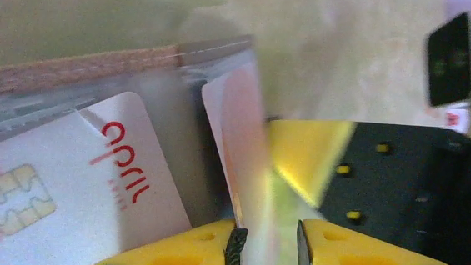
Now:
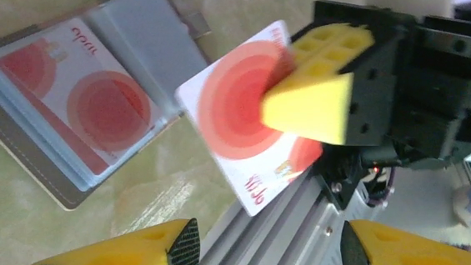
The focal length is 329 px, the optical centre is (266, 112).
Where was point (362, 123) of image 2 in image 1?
moved
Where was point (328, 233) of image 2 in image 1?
out of view
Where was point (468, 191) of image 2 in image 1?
out of view
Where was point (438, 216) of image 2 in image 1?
out of view
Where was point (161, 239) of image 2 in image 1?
on the gripper
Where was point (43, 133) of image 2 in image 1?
out of view
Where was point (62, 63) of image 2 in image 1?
out of view
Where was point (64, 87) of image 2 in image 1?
out of view
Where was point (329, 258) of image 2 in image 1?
out of view
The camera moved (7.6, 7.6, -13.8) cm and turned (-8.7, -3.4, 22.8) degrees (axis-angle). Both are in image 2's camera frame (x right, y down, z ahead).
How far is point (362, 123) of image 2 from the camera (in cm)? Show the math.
Match in image 1: it moved, so can't triangulate
Estimated depth ~ 15.6 cm
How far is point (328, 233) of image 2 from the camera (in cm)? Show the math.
Match in image 1: out of view, so can't triangulate
Estimated depth ~ 37.1 cm
